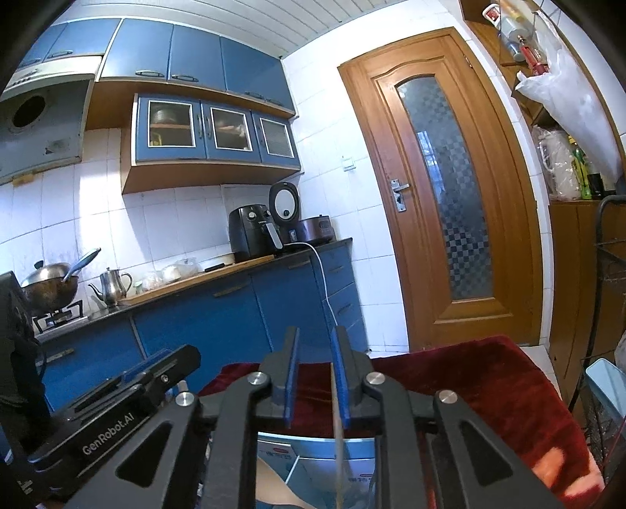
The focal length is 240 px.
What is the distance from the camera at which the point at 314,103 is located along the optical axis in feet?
4.403

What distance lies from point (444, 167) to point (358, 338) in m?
1.138

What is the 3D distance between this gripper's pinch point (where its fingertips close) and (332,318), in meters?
1.165

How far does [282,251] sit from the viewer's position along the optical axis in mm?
1184

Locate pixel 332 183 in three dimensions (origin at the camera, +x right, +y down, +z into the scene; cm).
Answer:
(11.9, -56.2, 144.3)

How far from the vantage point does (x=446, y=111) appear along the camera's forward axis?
3.015 ft

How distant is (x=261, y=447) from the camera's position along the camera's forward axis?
0.143 meters

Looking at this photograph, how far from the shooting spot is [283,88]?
4.402 ft

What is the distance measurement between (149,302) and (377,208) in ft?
3.993

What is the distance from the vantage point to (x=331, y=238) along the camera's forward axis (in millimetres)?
1443

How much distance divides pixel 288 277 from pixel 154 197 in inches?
33.17

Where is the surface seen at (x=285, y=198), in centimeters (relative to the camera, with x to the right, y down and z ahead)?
(-18.6, -47.6, 149.4)

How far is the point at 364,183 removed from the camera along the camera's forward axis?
1.329 m

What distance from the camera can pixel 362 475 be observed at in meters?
0.122

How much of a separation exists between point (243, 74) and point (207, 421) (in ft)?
5.441

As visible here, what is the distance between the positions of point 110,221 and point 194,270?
527 millimetres

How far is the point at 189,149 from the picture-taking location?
890 millimetres

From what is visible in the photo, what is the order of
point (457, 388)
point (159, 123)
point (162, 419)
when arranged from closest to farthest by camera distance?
point (162, 419) < point (457, 388) < point (159, 123)

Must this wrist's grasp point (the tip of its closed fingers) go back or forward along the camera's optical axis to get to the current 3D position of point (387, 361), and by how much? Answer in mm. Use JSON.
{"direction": "forward", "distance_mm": 251}

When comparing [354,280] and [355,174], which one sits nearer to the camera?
[355,174]

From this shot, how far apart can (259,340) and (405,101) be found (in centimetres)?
141.5

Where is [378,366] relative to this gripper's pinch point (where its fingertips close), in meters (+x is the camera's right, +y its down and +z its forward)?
(0.109, 0.123, 0.244)

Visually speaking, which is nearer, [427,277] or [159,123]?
[159,123]

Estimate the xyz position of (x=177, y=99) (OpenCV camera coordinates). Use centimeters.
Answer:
(-67.1, -85.0, 81.1)

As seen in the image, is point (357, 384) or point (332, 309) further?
point (332, 309)

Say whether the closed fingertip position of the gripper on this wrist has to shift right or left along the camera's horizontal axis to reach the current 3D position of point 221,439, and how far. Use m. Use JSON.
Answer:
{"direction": "left", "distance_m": 0.026}

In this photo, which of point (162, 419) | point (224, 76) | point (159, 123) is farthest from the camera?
point (224, 76)
